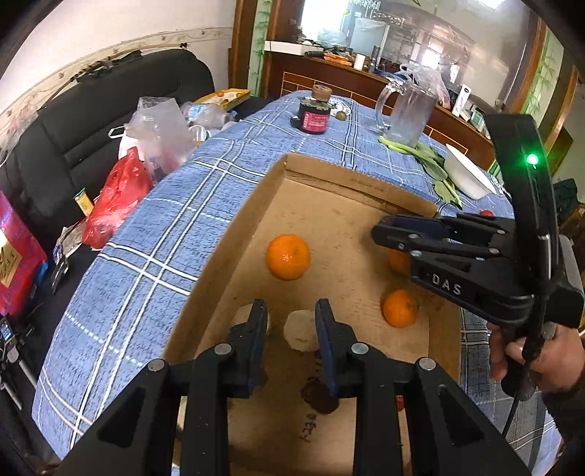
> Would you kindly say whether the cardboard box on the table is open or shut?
The cardboard box is open at the top.
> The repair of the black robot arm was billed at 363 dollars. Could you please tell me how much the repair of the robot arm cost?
363 dollars
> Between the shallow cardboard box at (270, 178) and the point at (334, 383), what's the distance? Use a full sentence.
The shallow cardboard box at (270, 178) and the point at (334, 383) sit about 20.1 cm from each other.
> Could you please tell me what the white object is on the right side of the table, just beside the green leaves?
It is a white bowl.
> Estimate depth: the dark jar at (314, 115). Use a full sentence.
As far as I can tell, the dark jar at (314, 115) is 34.1 cm from the camera.
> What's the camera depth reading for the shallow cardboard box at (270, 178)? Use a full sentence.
The range from the camera to the shallow cardboard box at (270, 178) is 22.4 cm.
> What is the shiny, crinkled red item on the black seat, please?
A red plastic bag
